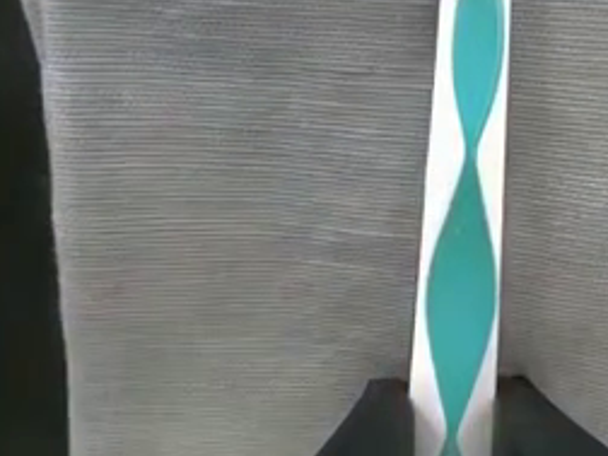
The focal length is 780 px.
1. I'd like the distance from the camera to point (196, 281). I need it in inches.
Roughly 4.4 inches.
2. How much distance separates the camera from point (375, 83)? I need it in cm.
9.9 centimetres, roughly.
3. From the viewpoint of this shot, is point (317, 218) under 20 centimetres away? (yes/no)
Yes
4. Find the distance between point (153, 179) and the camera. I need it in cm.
The depth is 11.0 centimetres.
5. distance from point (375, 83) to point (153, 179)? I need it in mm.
~33 millimetres
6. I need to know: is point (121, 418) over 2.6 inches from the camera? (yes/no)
Yes
